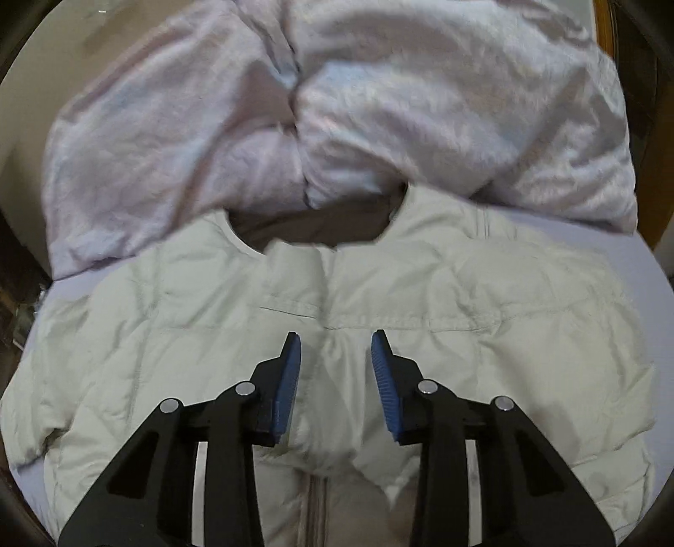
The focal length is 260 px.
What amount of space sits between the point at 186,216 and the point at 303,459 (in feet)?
0.937

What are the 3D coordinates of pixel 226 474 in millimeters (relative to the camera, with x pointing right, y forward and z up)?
(-25, 42, -47)

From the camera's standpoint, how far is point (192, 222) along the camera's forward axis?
0.261m

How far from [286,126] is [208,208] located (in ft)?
0.442

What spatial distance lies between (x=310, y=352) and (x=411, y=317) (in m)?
0.073

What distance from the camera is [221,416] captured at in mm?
62

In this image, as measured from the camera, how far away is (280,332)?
175mm

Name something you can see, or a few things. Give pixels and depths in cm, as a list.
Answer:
- rumpled duvet (337, 118): 22.8 cm

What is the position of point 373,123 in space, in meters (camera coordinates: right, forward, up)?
(0.037, 0.224, 0.147)

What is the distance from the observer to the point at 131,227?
10.89 inches

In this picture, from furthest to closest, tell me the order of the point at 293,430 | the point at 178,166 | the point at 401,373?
the point at 178,166 > the point at 293,430 > the point at 401,373

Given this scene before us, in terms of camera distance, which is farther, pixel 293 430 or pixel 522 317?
pixel 522 317

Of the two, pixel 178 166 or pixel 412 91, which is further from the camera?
pixel 178 166

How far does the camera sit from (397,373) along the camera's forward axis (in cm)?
8.7

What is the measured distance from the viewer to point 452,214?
22.6cm

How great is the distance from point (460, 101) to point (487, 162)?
0.239 ft

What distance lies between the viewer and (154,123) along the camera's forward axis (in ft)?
0.719

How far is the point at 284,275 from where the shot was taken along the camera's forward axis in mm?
208
